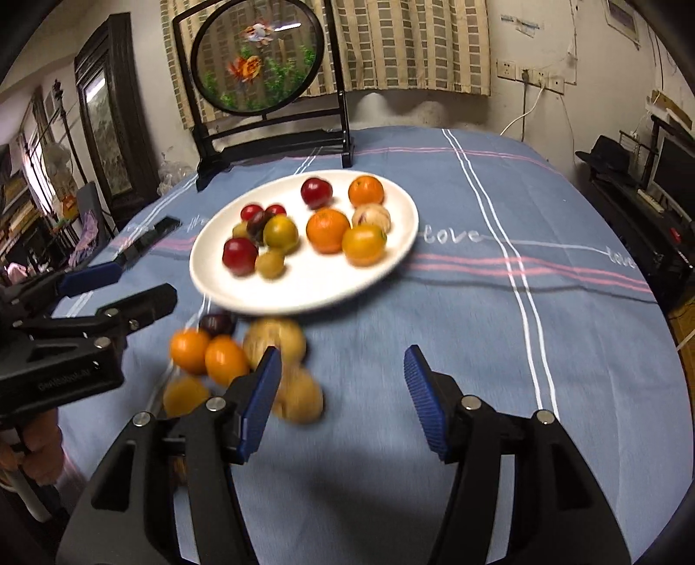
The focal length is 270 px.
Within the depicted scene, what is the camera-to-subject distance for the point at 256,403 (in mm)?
81

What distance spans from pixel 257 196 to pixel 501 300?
0.33 metres

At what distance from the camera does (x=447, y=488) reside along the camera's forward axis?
0.375ft

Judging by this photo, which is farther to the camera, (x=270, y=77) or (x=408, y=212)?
(x=270, y=77)

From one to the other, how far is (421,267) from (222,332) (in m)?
0.19

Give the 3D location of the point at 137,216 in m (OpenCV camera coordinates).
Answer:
(-0.455, -0.148, 0.447)

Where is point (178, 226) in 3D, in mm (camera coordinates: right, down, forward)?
(-289, -100, 395)

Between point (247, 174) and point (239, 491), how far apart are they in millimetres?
535

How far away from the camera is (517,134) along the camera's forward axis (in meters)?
0.83

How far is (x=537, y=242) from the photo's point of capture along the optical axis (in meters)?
0.24

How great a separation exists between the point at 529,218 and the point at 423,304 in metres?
0.20

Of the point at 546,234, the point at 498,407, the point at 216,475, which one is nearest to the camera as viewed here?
the point at 216,475

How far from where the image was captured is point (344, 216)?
0.26m

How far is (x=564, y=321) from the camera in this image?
172 millimetres

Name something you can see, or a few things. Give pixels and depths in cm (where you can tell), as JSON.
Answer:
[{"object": "white plate", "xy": [313, 291]}, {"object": "dark plum", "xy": [216, 324], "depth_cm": 20.7}]

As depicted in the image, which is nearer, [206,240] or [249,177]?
[206,240]

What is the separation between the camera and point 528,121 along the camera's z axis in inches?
30.77

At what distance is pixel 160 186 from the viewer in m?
1.12
